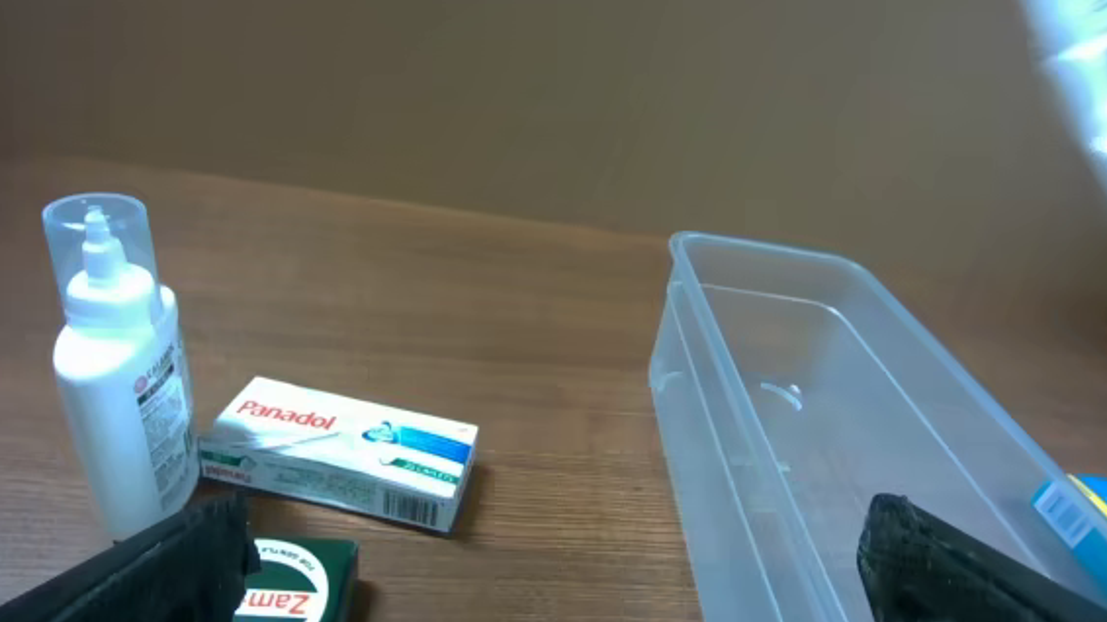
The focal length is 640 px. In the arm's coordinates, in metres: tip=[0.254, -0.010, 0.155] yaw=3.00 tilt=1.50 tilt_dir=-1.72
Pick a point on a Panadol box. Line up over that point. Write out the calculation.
Panadol box: pixel (315, 446)
Going straight down, the gripper lands: below the image
Offset right in the image ≈ -0.086 m
Offset up in the image ≈ 0.150 m
Image right, in the arm's axes = (cos(yaw), sin(yaw)) = (cos(3.00), sin(3.00)) = (-0.990, 0.141)
Image up, in the arm's axes = (-sin(yaw), cos(yaw)) = (-0.141, -0.990)
Move = offset right × image right + offset up × image up = -0.086 × (-0.990, 0.141) + 0.150 × (-0.141, -0.990) = (0.064, -0.161) m
Goal = tip + move = (0.254, -0.010) + (0.064, -0.161) = (0.318, -0.171) m
Length of the move = √(0.064² + (-0.161)²) = 0.173 m
Lined up before moving (within 0.02 m)? 0.173 ≥ 0.02, so no
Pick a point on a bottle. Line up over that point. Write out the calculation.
Bottle: pixel (120, 366)
Going straight down, the gripper lands: below the image
Offset right in the image ≈ -0.143 m
Offset up in the image ≈ 0.114 m
Image right, in the arm's axes = (cos(yaw), sin(yaw)) = (cos(3.00), sin(3.00)) = (-0.990, 0.141)
Image up, in the arm's axes = (-sin(yaw), cos(yaw)) = (-0.141, -0.990)
Move = offset right × image right + offset up × image up = -0.143 × (-0.990, 0.141) + 0.114 × (-0.141, -0.990) = (0.125, -0.133) m
Goal = tip + move = (0.254, -0.010) + (0.125, -0.133) = (0.379, -0.143) m
Length of the move = √(0.125² + (-0.133)²) = 0.183 m
Lined up before moving (within 0.02 m)? 0.183 ≥ 0.02, so no
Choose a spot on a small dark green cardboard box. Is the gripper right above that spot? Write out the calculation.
Small dark green cardboard box: pixel (294, 607)
Going straight down, the gripper lands: below the image
Offset right in the image ≈ -0.068 m
Offset up in the image ≈ 0.073 m
Image right, in the arm's axes = (cos(yaw), sin(yaw)) = (cos(3.00), sin(3.00)) = (-0.990, 0.141)
Image up, in the arm's axes = (-sin(yaw), cos(yaw)) = (-0.141, -0.990)
Move = offset right × image right + offset up × image up = -0.068 × (-0.990, 0.141) + 0.073 × (-0.141, -0.990) = (0.057, -0.082) m
Goal = tip + move = (0.254, -0.010) + (0.057, -0.082) = (0.311, -0.092) m
Length of the move = √(0.057² + (-0.082)²) = 0.100 m
Lined up (within 0.02 m)? 0.100 ≥ 0.02, so no
